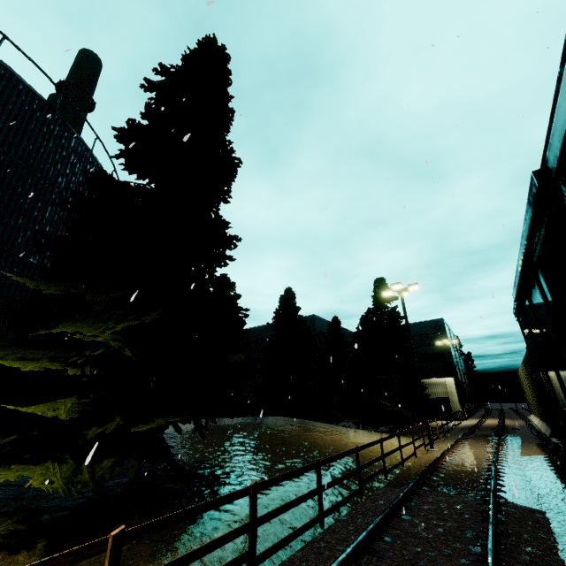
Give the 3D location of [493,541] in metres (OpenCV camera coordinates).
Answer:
(4.06, 4.98, 5.45)

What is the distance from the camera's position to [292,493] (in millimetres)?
7559

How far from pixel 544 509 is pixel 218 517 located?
841 centimetres

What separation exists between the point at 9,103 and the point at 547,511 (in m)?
20.3

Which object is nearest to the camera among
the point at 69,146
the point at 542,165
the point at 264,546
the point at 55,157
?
the point at 542,165

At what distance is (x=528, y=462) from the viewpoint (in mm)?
12766

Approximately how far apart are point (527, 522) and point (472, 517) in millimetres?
1149

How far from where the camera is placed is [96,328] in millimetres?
6820

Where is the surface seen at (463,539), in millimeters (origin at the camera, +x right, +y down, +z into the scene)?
(3707, 5248, 5801)

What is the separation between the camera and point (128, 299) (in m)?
7.60

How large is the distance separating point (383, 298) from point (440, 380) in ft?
62.9

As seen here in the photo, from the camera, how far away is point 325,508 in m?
7.58

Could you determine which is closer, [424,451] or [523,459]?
[523,459]

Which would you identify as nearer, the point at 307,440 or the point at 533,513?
the point at 533,513

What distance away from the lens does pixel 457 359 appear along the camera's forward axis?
5225cm

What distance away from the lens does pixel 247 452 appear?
11.7 metres

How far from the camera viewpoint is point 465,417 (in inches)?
1373

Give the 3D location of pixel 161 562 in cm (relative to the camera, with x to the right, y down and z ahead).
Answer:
(-197, 451, 458)

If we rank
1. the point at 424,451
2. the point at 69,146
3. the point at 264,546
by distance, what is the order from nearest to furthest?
the point at 264,546, the point at 69,146, the point at 424,451

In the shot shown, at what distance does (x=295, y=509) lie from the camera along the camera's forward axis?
23.0 feet

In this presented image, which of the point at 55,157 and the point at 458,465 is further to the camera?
the point at 458,465

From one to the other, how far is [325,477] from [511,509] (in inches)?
196

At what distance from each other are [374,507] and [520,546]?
324cm
